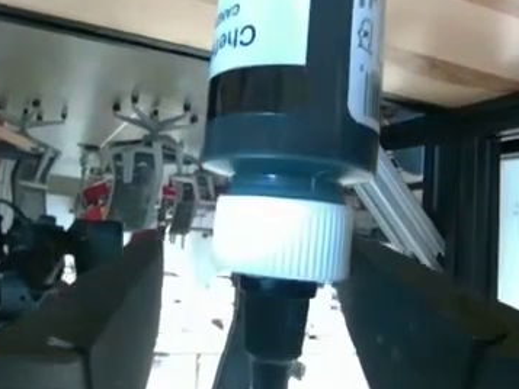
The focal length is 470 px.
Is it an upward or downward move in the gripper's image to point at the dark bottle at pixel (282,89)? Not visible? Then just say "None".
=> up
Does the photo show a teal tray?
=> no
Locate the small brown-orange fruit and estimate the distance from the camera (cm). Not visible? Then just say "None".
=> None
